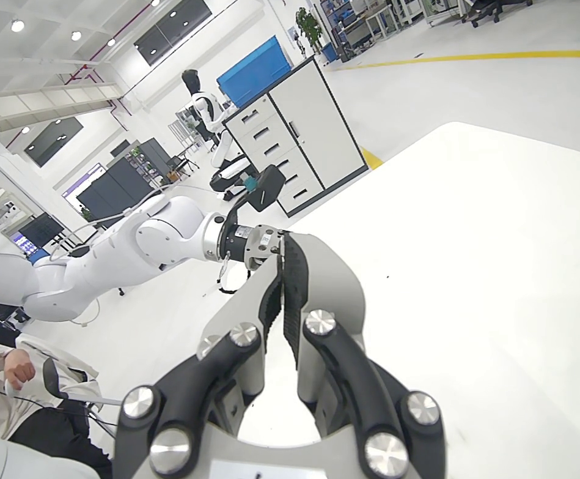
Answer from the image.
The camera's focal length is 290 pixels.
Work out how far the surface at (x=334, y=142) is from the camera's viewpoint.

around 2.13 metres

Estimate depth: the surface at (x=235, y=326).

around 0.09 metres

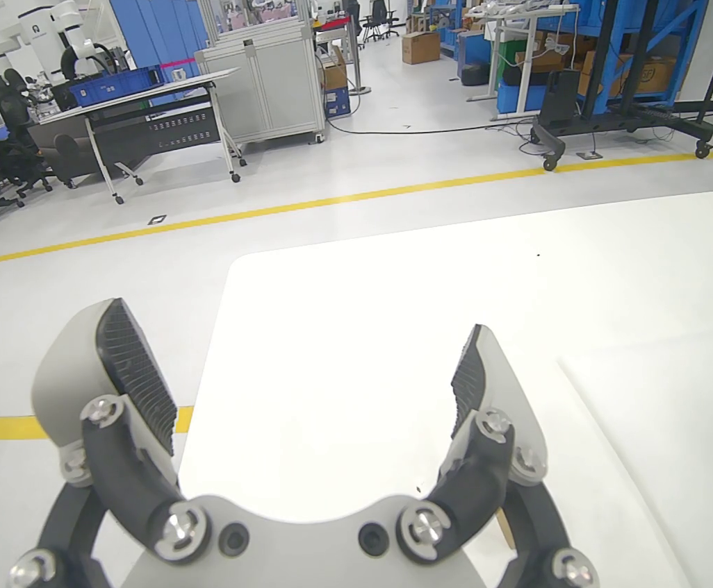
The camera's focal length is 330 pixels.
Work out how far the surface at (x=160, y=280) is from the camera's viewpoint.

around 1.72 metres

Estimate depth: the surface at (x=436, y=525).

around 0.06 metres

